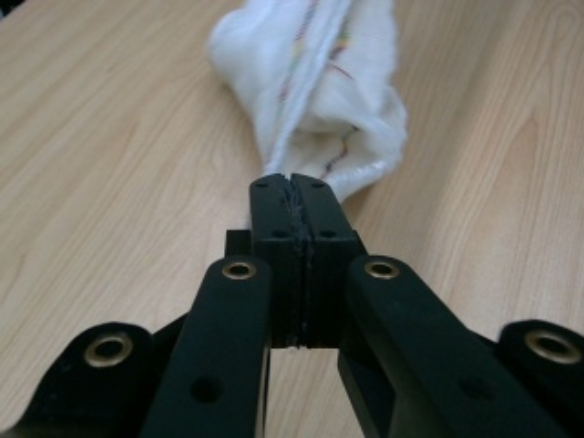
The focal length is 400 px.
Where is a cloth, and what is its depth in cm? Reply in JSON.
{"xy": [303, 52], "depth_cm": 19.5}
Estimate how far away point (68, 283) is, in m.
0.21
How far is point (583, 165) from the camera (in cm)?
20.1
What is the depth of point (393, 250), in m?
0.19
